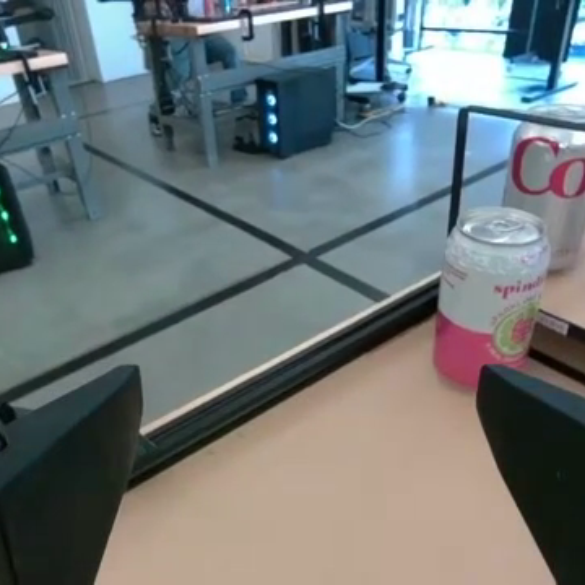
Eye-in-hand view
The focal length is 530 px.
Q: How wide is the pink can at pixel (496, 251), for grasping purposes?
(A) 3.1 cm
(B) 6.2 cm
A: (B) 6.2 cm
Q: Okay, and how long is the pink can at pixel (496, 251)?
(A) 12.4 cm
(B) 6.5 cm
A: (A) 12.4 cm
Q: Report the depth value at the pink can at pixel (496, 251).
(A) 60.7 cm
(B) 32.0 cm
A: (B) 32.0 cm
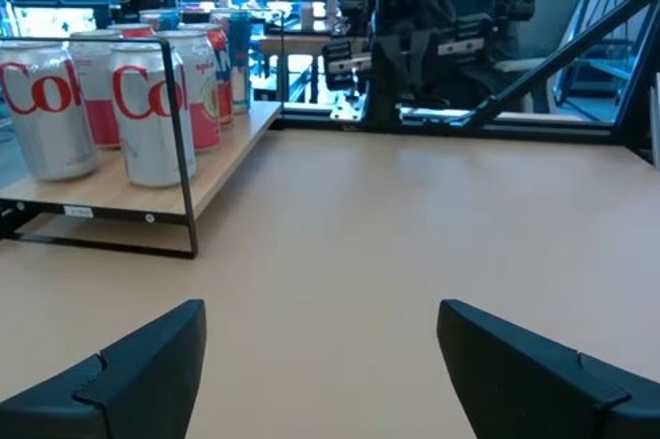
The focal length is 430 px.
Q: How wide is the aluminium can at pixel (36, 75), for grasping purposes?
(A) 3.3 cm
(B) 6.2 cm
(C) 1.7 cm
A: (B) 6.2 cm
Q: Okay, and how long is the aluminium can at pixel (36, 75)?
(A) 12.1 cm
(B) 20.6 cm
(C) 7.1 cm
A: (A) 12.1 cm
Q: Report the depth value at the red can at pixel (213, 28).
(A) 67.8 cm
(B) 48.2 cm
(C) 134.1 cm
(D) 95.3 cm
A: (B) 48.2 cm
